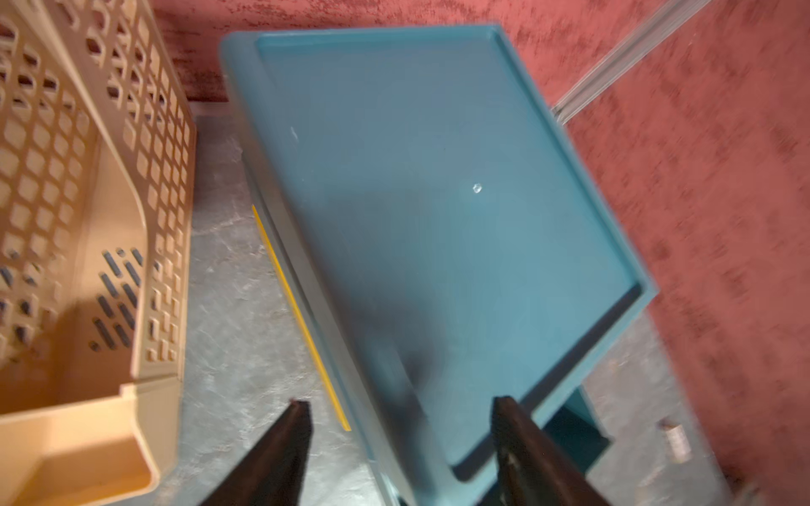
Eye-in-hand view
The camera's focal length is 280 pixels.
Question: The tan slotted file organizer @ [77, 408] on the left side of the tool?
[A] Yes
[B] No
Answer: A

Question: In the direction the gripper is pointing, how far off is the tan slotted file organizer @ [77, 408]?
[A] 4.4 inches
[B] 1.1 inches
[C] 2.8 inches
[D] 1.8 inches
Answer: D

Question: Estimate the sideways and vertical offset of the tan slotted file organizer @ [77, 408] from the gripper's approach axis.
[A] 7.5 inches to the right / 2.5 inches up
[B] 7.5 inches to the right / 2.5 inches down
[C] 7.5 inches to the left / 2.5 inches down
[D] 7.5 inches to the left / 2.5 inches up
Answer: C

